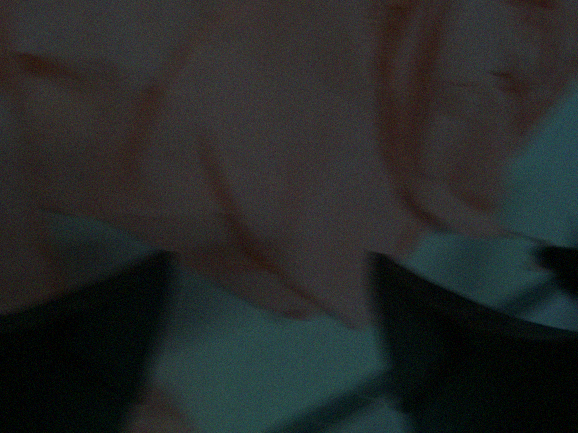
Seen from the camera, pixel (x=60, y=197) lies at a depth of 16.9 cm.
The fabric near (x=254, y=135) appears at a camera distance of 19.5 cm.
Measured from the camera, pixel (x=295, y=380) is 31.6 cm away.
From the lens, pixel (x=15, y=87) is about 14.1 cm away.
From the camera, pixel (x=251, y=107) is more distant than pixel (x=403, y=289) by 9.0 cm.
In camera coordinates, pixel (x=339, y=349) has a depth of 33.7 cm.
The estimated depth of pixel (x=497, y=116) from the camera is 29.8 cm.
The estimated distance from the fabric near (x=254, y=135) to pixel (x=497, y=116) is 22.7 cm.
